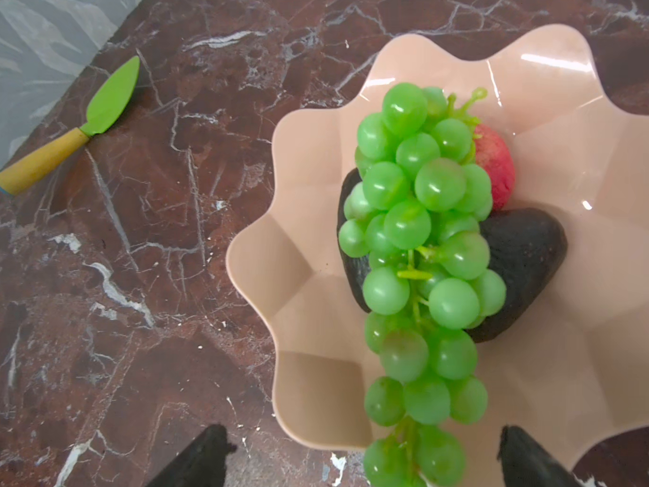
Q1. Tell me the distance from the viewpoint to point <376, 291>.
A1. 124 millimeters

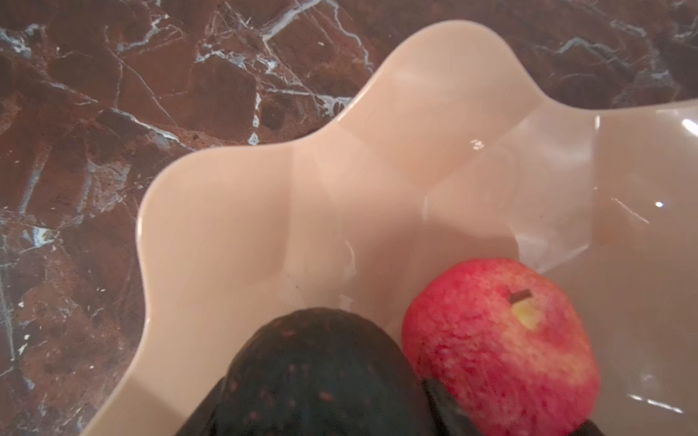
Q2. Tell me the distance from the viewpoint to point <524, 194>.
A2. 126 millimeters

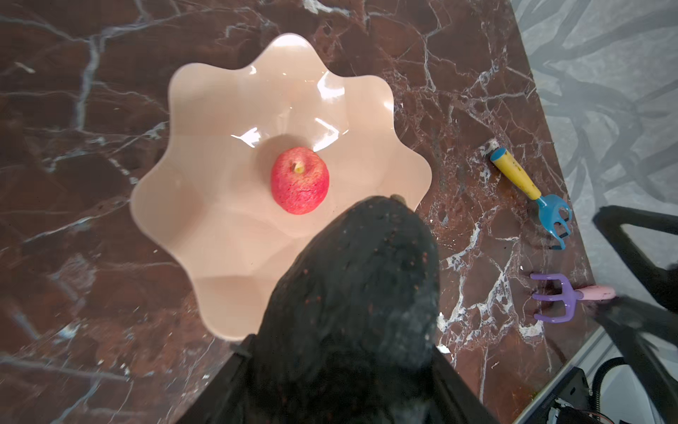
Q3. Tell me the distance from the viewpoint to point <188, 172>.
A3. 191 millimeters

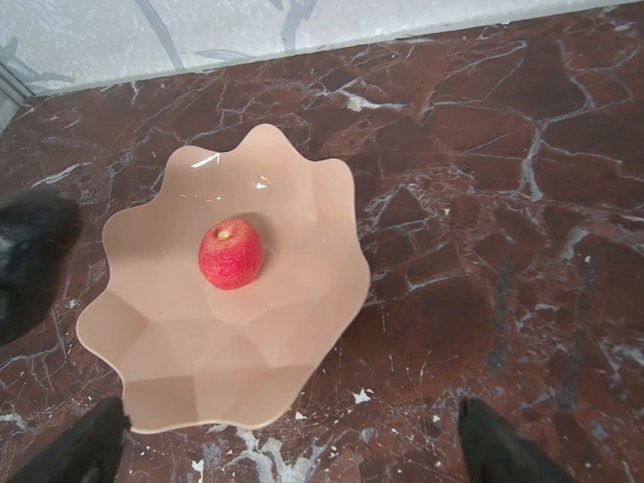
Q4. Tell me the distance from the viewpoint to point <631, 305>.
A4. 261 millimeters

